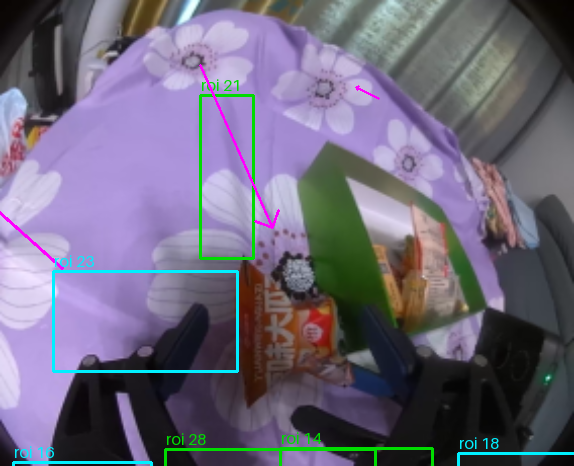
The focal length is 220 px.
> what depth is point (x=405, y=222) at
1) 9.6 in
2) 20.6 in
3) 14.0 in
3) 14.0 in
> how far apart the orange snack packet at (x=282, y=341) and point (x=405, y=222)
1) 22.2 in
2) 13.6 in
2) 13.6 in
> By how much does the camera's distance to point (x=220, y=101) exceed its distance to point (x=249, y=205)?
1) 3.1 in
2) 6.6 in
1) 3.1 in
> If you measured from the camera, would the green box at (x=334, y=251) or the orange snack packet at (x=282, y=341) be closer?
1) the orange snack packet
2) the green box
1) the orange snack packet
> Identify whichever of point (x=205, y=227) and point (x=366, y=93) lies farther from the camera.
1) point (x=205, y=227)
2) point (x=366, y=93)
2) point (x=366, y=93)
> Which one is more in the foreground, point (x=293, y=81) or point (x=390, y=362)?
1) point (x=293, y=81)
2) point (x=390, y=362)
2) point (x=390, y=362)
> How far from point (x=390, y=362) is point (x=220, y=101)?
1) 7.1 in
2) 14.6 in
2) 14.6 in
